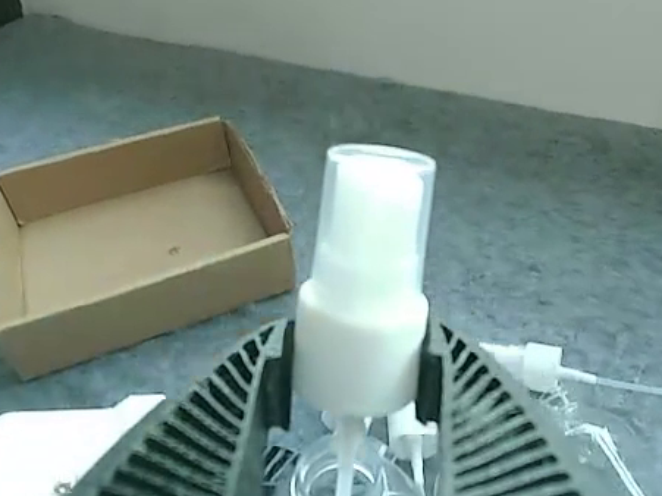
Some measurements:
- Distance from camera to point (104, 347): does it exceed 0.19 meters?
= Yes
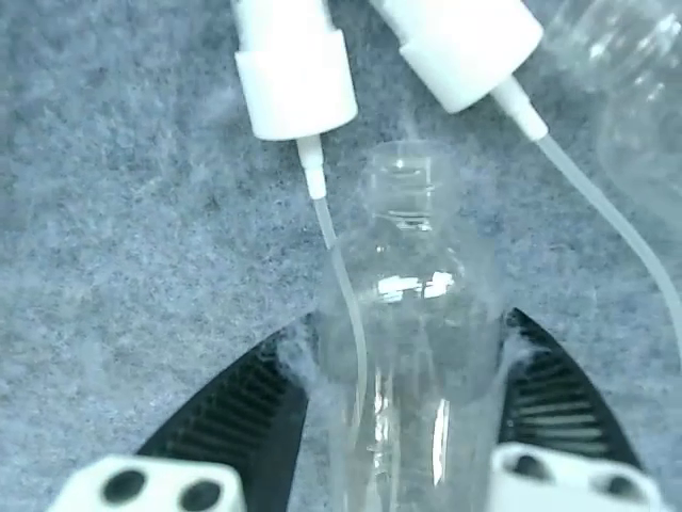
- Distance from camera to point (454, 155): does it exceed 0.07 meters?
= Yes
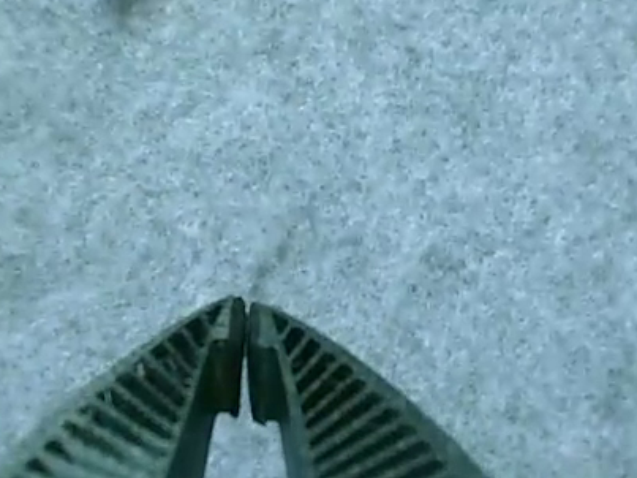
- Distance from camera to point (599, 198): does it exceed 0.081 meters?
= Yes
